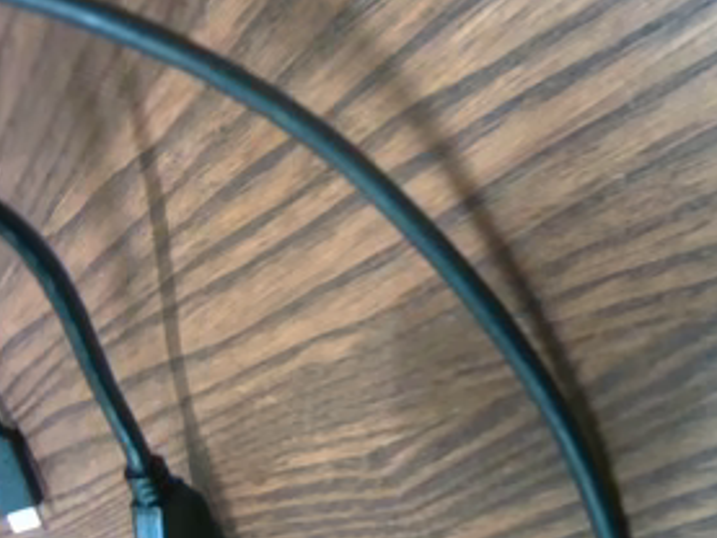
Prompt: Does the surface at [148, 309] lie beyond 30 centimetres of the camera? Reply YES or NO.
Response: NO

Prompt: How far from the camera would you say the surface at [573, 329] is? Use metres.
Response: Roughly 0.111 metres from the viewpoint.

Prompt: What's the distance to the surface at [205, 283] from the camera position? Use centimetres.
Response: 16.7 centimetres.

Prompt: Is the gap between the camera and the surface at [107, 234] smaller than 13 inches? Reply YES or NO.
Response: YES

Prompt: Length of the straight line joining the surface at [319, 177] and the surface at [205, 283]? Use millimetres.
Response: Around 44 millimetres, point to point.

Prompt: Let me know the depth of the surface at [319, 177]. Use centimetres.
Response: Its depth is about 13.3 centimetres.

